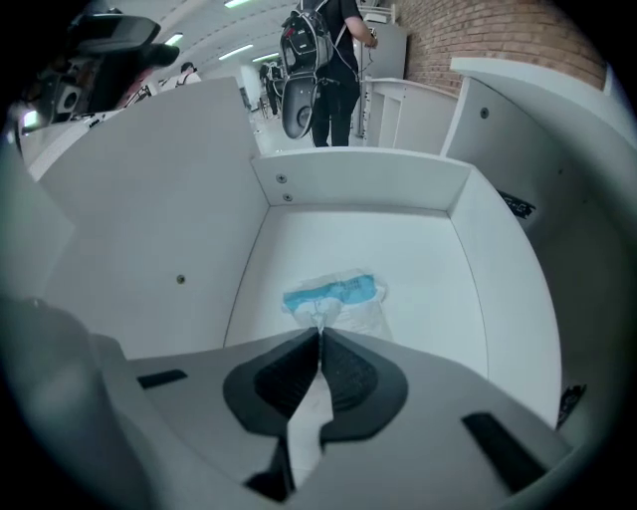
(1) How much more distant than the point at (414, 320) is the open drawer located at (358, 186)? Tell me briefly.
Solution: Around 0.051 m deeper.
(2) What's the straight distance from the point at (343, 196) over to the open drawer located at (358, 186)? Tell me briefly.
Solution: Best guess: 0.026 m.
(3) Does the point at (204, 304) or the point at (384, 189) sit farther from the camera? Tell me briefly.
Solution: Looks like the point at (384, 189).
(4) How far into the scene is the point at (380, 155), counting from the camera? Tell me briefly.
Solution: Close to 0.150 m.
